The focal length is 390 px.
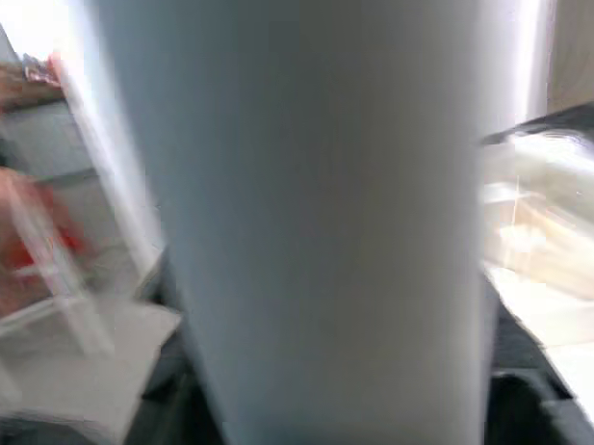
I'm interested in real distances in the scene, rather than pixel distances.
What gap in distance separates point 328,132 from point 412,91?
0.011 m

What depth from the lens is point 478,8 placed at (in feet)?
0.131

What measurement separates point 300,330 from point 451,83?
37 mm

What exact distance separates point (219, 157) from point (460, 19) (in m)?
0.030

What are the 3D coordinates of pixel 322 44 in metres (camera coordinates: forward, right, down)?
(0.041, 0.003, -0.019)

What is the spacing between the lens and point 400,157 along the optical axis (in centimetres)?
4.4

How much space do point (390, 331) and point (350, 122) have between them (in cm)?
2.9

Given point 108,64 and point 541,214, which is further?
point 541,214

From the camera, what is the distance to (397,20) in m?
0.040

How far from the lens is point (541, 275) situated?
1.156 feet

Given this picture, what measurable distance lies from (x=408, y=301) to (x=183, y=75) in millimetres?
39

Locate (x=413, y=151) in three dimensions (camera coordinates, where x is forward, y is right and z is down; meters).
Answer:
(0.044, 0.013, -0.008)

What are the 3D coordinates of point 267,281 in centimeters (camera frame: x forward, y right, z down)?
(5.2, -0.4, 0.8)

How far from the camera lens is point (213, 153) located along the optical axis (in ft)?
0.149

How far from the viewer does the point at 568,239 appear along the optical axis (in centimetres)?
37.7

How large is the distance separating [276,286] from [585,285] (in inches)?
14.67

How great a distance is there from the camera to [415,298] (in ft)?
0.169

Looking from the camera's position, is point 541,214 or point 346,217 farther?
point 541,214

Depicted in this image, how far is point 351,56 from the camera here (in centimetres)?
4.2

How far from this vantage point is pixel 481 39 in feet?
0.139

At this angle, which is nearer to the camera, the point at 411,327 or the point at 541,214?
the point at 411,327
